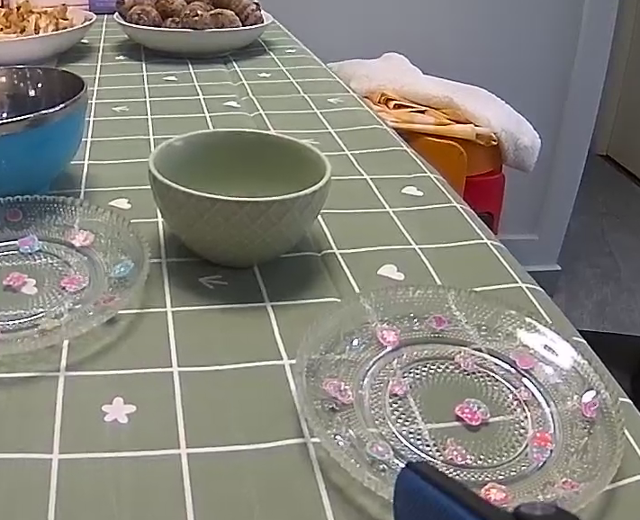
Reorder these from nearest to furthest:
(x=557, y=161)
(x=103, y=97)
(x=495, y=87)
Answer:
(x=103, y=97)
(x=495, y=87)
(x=557, y=161)

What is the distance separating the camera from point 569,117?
152.6 centimetres

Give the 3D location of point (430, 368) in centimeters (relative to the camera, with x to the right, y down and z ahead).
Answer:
(5.2, 4.9, 30.8)

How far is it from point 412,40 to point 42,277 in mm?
1147

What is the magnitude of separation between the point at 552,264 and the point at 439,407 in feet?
5.158

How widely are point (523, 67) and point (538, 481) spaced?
1.337 m

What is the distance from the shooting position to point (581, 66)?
4.798 feet

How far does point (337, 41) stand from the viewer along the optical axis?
1284mm

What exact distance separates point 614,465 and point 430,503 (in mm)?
189

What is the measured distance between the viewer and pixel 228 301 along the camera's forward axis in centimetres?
33.5

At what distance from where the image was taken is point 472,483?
0.249 meters

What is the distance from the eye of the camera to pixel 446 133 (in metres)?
1.050

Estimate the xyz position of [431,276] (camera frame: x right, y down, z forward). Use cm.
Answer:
(6.3, 0.9, 37.7)

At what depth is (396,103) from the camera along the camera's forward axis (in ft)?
3.596

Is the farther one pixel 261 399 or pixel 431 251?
pixel 431 251

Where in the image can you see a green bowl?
(240, 193)

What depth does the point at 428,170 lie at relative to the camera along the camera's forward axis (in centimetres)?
51.2

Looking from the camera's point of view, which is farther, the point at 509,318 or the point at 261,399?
the point at 509,318
